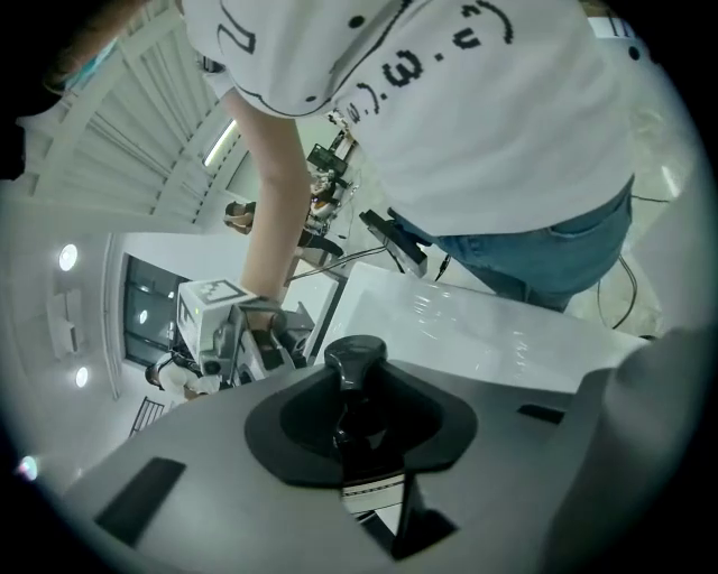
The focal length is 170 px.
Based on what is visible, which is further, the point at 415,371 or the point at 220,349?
the point at 220,349

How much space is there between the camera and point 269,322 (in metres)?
0.176

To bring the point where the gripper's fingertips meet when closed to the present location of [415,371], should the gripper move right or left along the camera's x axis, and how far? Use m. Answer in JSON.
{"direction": "right", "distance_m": 0.025}

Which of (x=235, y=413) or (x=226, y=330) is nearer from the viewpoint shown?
(x=235, y=413)

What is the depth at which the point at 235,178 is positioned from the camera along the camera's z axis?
323.2 cm

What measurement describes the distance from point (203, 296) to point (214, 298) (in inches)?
0.51

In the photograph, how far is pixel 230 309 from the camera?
0.489ft

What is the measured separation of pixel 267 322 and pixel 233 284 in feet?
0.222

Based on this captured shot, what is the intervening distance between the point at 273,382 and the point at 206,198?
4.969 metres

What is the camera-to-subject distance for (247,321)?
5.80 inches

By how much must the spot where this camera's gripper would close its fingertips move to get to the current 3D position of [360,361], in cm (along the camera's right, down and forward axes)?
(-0.5, -0.5, -1.6)

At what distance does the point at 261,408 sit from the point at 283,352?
0.098 meters

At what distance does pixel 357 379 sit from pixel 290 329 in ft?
0.460

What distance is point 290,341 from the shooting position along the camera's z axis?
195mm

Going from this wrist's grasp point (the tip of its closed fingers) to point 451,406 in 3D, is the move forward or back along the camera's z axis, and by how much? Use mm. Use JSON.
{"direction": "back", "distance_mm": 55}

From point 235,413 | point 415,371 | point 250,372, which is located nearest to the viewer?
point 235,413

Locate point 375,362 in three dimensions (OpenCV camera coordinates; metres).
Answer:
(0.012, 0.050, 0.096)

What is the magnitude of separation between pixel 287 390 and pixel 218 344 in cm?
13.6

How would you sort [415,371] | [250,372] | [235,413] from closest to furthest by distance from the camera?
[235,413], [415,371], [250,372]

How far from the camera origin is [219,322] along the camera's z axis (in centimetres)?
14.2

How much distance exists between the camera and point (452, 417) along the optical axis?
0.049 meters

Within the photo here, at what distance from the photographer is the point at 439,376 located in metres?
0.075

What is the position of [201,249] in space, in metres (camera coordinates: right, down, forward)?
(-3.585, -0.719, 3.074)

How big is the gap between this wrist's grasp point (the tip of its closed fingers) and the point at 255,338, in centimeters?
11.2

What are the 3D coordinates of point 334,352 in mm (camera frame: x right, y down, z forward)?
(-13, 44, 98)

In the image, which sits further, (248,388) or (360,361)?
(360,361)

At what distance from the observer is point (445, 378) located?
0.072 metres
